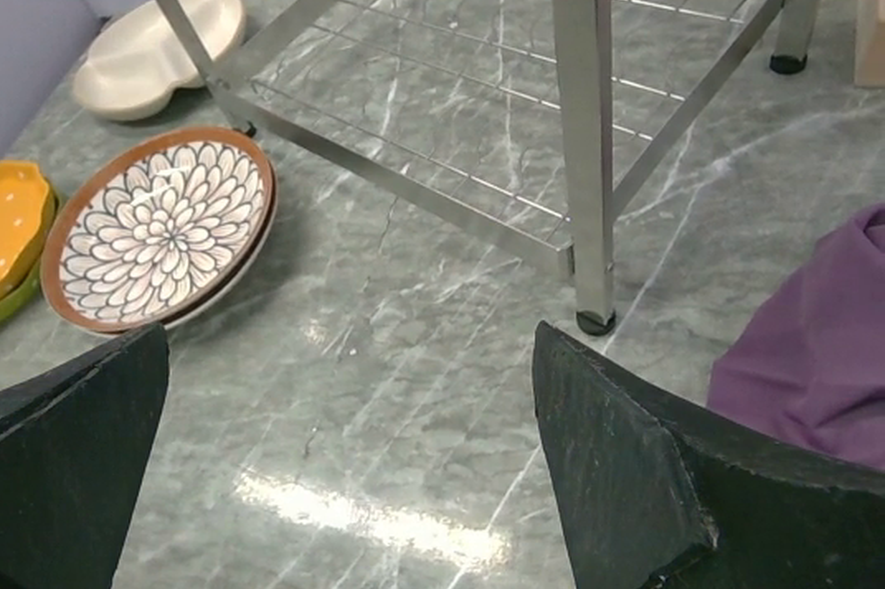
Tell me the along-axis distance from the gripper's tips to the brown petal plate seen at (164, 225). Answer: 0.30 metres or so.
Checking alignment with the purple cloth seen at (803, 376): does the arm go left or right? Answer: Right, I think.
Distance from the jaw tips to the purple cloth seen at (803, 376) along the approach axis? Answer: Around 0.08 metres forward.
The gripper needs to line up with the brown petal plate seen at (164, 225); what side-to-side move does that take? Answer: Estimate: 0.17 metres left.
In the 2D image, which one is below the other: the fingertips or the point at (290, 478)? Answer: In the 2D image, the point at (290, 478) is below the fingertips.
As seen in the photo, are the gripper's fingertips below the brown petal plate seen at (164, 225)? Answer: Yes.
